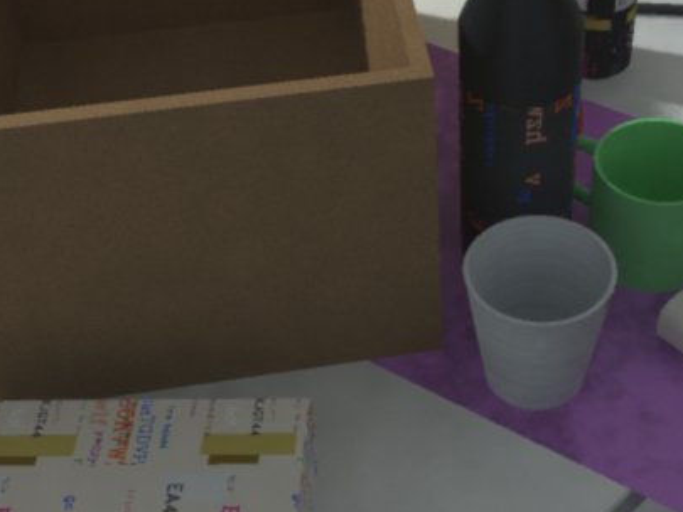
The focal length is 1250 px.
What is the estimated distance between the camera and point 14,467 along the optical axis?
0.70 m

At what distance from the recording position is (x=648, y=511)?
1.61 m

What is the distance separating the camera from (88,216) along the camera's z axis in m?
0.69

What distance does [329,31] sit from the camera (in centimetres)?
105.8

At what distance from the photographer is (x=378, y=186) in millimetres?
701

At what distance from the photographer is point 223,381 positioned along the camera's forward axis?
0.81m

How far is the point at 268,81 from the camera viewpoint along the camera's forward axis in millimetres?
1014

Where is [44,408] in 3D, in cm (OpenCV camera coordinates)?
(-16.8, 8.6, 73.0)

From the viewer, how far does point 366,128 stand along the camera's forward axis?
0.67 meters

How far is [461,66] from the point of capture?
75.2 centimetres
